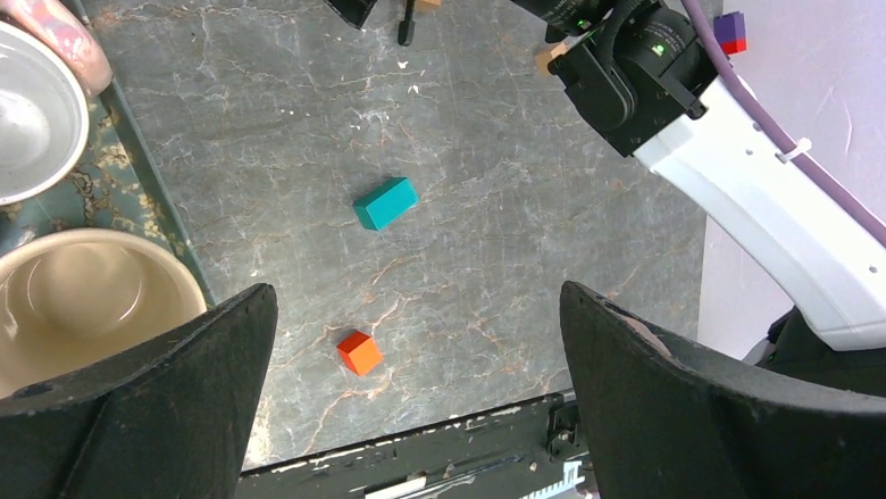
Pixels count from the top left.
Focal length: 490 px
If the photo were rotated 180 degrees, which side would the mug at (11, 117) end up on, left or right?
right

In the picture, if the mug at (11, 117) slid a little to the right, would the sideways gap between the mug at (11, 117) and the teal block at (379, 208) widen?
no

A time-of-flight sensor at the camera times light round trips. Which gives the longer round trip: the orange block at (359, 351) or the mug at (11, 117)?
the orange block

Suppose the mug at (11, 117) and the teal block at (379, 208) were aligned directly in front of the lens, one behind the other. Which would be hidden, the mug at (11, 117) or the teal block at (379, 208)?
the teal block

